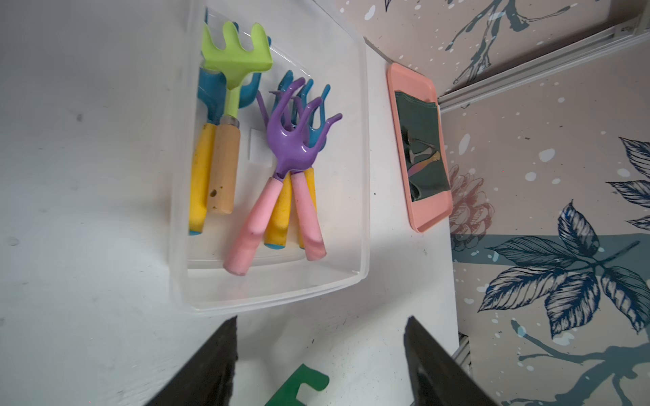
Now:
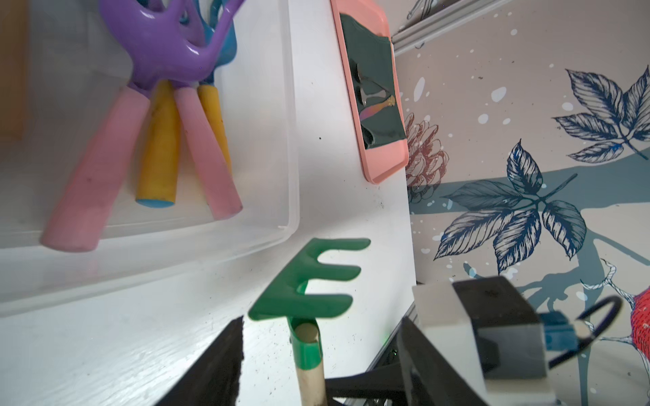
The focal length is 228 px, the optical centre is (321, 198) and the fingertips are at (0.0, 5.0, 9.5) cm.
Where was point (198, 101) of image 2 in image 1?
[305, 180]
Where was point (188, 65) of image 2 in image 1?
[303, 160]
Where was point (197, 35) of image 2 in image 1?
[306, 135]
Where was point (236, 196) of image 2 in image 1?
[323, 244]
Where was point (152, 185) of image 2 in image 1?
[275, 235]
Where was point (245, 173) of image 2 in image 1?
[325, 224]
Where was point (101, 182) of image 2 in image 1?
[256, 235]
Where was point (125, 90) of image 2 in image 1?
[272, 179]
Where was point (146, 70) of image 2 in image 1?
[282, 166]
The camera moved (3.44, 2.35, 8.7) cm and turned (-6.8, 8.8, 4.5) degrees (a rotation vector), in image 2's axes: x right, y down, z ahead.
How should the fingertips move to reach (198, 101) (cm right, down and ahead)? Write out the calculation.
Same point in image 1: (305, 180)
Lens distortion: small
Corrected for the turn = (305, 180) rotated by (6.8, -8.8, -4.5) degrees = (266, 154)
Parallax in x = 266 − 198 = 68 px
Pixels from centre = 266 − 321 = -55 px
Depth = (focal length × move right − pixels from centre × move ahead) ÷ parallax = (228 × 3.44 − (-55) × 8.7) ÷ 68 = (784.32 − (-478.5)) ÷ 68 = 1262.82 ÷ 68 = 18.6 cm
Right of the camera ≈ -10.1 cm
Down from the camera ≈ -7.4 cm
Offset = (right, down, depth) − fingertips = (-10.1, -7.4, 18.6) − (0.0, 5.0, 9.5) = (-10.1, -12.4, 9.1) cm
Between the fingers? no
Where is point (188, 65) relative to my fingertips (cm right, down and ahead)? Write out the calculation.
Same point in image 1: (303, 160)
Lens distortion: small
Corrected for the turn = (303, 160) rotated by (6.8, -8.8, -4.5) degrees = (262, 133)
Parallax in x = 262 − 188 = 74 px
Pixels from centre = 262 − 321 = -59 px
Depth = (focal length × move right − pixels from centre × move ahead) ÷ parallax = (228 × 3.44 − (-59) × 8.7) ÷ 74 = (784.32 − (-513.3)) ÷ 74 = 1297.62 ÷ 74 = 17.5 cm
Right of the camera ≈ -10.2 cm
Down from the camera ≈ -9.5 cm
Offset = (right, down, depth) − fingertips = (-10.2, -9.5, 17.5) − (0.0, 5.0, 9.5) = (-10.2, -14.5, 8.0) cm
Between the fingers? no
